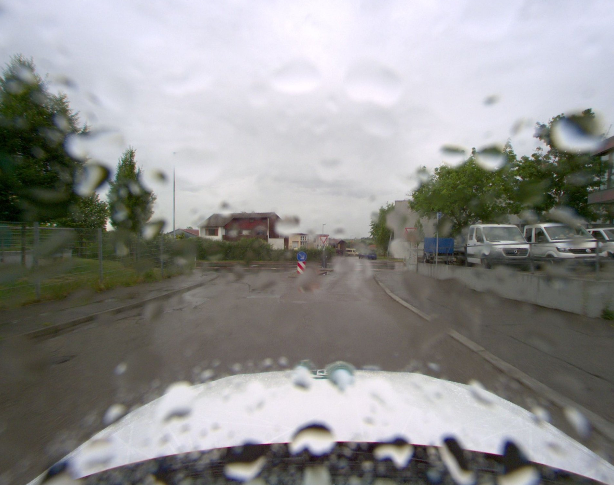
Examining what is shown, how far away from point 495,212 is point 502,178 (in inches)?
87.2

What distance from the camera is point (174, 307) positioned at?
892cm

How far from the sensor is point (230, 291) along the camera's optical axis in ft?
40.2

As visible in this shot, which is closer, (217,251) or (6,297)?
(6,297)

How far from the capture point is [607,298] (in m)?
5.99

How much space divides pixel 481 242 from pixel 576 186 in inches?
503

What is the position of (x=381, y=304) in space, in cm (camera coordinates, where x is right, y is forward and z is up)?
(216, 892, -177)

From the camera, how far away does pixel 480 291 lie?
10.5m

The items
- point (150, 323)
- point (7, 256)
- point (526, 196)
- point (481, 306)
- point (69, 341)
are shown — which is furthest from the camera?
point (526, 196)

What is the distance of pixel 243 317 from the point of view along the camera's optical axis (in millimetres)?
7375

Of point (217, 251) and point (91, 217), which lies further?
point (217, 251)

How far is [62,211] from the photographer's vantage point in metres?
11.9

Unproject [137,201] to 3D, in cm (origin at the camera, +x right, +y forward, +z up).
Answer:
(-912, 1758, 215)

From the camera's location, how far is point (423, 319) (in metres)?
6.87

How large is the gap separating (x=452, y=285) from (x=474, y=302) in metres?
4.06

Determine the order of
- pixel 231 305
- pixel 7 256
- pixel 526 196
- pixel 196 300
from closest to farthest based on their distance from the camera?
pixel 231 305 < pixel 196 300 < pixel 7 256 < pixel 526 196

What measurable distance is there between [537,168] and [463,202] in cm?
588

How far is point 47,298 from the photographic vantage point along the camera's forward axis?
907 cm

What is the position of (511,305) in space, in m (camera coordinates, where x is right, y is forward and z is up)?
(5.32, 7.89, -1.61)

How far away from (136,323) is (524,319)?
823 centimetres

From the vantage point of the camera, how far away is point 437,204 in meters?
20.6

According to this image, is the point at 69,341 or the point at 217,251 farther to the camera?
the point at 217,251

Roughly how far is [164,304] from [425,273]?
13.1 metres
